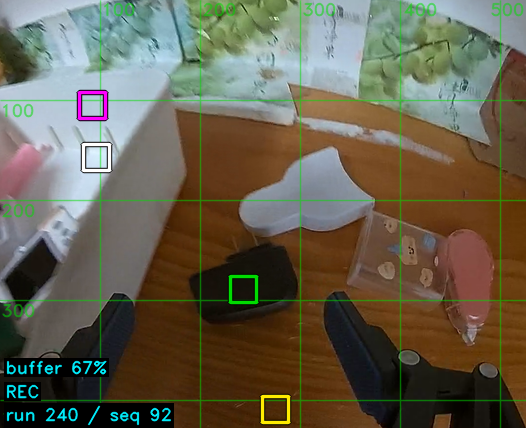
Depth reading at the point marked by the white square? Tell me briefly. 0.245 m from the camera.
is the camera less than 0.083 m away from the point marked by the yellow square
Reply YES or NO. NO.
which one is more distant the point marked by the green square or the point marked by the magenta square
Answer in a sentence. It's the point marked by the magenta square.
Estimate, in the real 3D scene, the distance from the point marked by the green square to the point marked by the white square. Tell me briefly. Around 0.190 m, point to point.
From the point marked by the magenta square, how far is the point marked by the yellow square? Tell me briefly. 0.249 m
